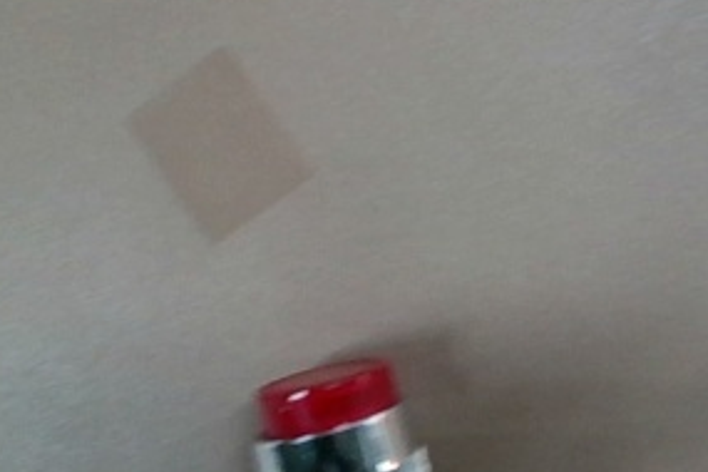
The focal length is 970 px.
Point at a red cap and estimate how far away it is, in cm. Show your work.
Pixel: (326, 398)
Edges: (261, 414), (394, 381)
Apparent span = √((394 − 261)² + (414 − 381)²) = 137 px
Actual span ≈ 2.2 cm
Depth = focal length × actual span ÷ apparent span = 970 × 2.2 ÷ 137 = 15.6 cm
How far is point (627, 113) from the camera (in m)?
0.173
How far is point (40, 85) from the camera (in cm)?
18.0
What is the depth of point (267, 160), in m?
0.177
